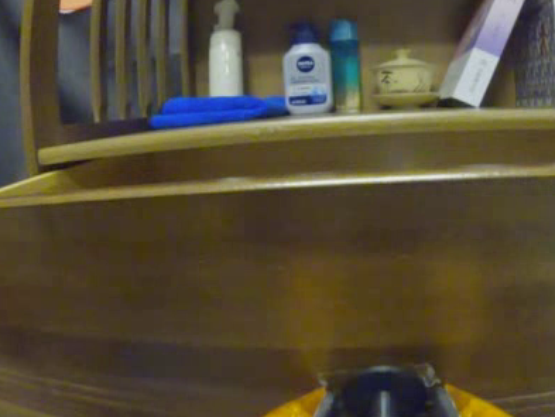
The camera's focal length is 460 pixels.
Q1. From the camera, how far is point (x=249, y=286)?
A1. 150mm.

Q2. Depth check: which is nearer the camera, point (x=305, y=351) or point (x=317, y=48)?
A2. Point (x=305, y=351).

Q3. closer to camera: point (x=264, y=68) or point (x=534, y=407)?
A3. Point (x=534, y=407).

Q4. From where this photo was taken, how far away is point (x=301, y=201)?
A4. 138mm.

